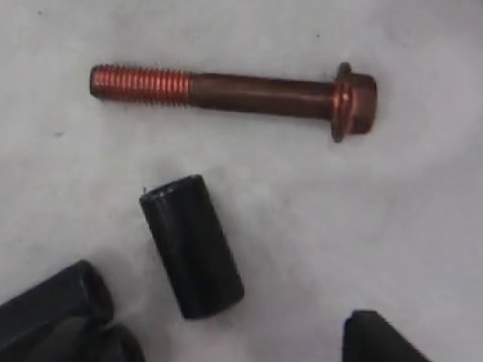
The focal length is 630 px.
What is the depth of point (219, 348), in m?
0.174
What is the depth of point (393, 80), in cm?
16.7
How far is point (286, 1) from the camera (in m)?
0.164
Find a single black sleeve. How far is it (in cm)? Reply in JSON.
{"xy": [192, 246], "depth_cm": 15.7}
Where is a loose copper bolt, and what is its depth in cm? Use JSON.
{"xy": [235, 93], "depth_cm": 15.9}
